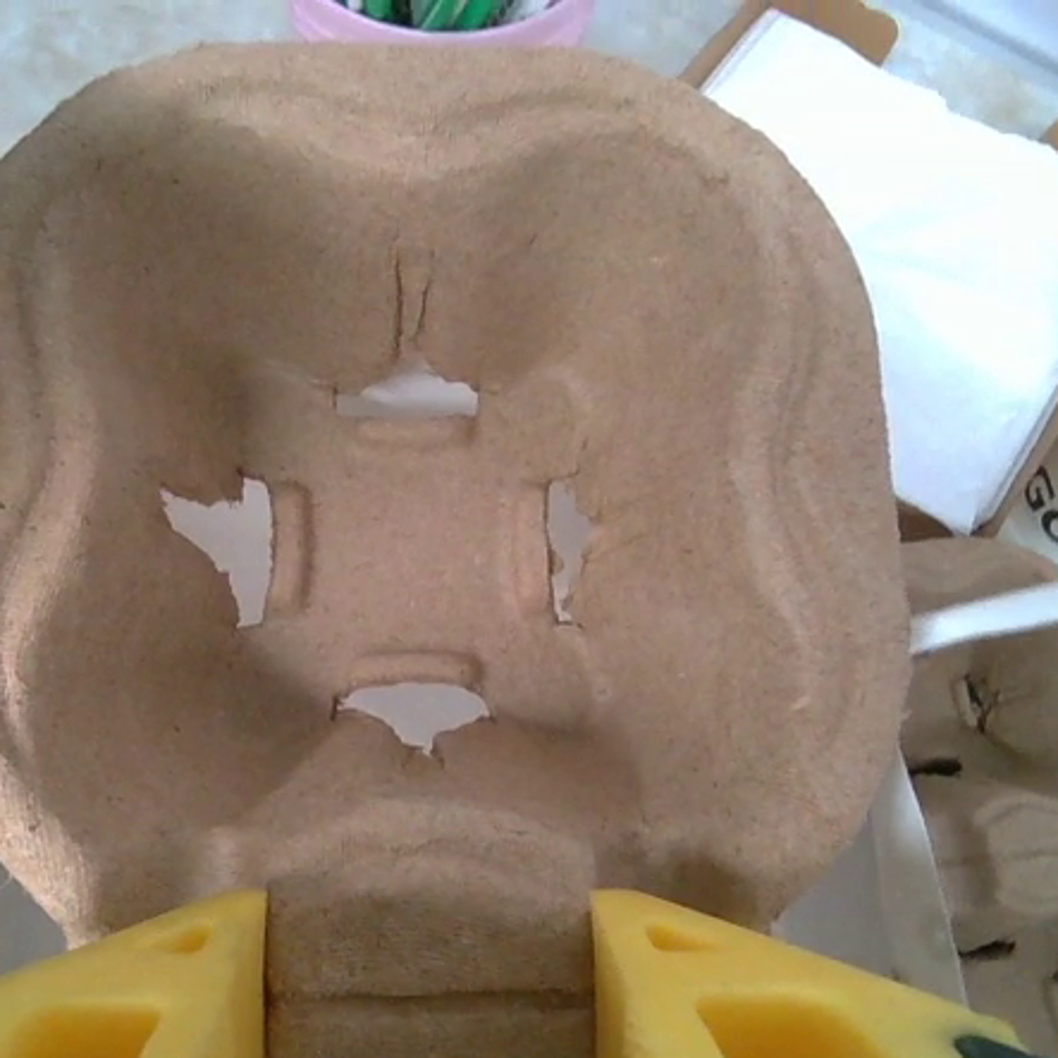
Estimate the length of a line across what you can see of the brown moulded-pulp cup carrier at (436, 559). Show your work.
Physical span ≈ 11.6 cm
Edge pixels: (28, 137), (779, 913)
Apparent span = √((779 − 28)² + (913 − 137)²) = 1080 px
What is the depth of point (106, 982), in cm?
7.2
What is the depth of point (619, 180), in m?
0.112
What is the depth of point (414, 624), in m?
0.138
